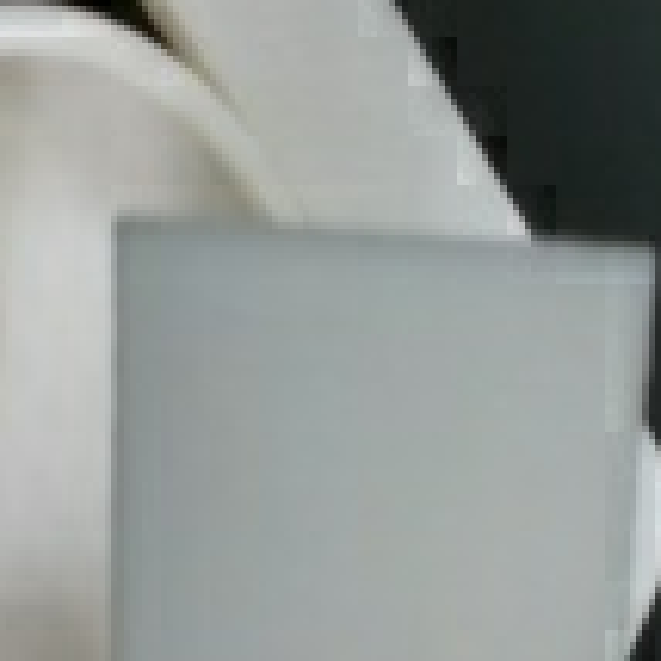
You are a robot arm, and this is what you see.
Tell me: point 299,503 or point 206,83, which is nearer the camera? point 299,503
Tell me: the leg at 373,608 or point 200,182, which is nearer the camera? leg at 373,608
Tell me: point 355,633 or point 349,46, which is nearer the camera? point 355,633
